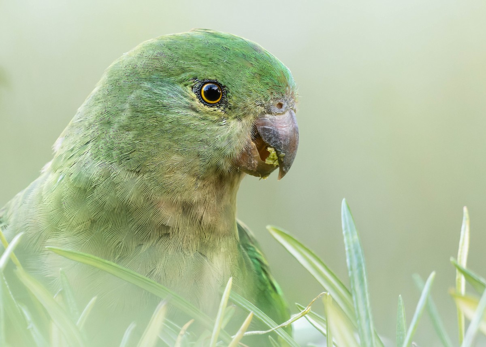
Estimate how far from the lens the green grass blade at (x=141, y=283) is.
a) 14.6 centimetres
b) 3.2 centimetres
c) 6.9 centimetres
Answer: a)
